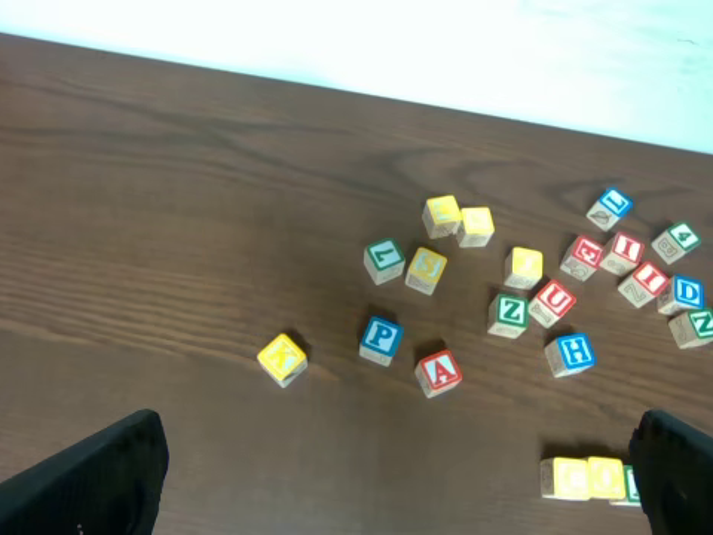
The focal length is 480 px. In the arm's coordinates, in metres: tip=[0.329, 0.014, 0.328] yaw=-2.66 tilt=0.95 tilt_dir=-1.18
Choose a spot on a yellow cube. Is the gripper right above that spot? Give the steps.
Yellow cube: at (605, 468)
Where the gripper would land: (340, 503)
Error right in the image: about 0.215 m
Error up in the image: about 0.027 m
Image right, in the arm's axes = (cos(yaw), sin(yaw)) = (cos(-2.66), sin(-2.66)) = (-0.886, -0.463)
Image up, in the arm's axes = (-sin(yaw), cos(yaw)) = (0.463, -0.886)
Move = error right * image right + error up * image up = 0.215 * (-0.886, -0.463) + 0.027 * (0.463, -0.886) = (-0.178, -0.123) m
Target = tip + move = (0.329, 0.014) + (-0.178, -0.123) = (0.151, -0.109) m
Length of the move = sqrt((-0.178)^2 + (-0.123)^2) = 0.216 m
Lined up (within 0.02 m)? 0.216 >= 0.02, so no
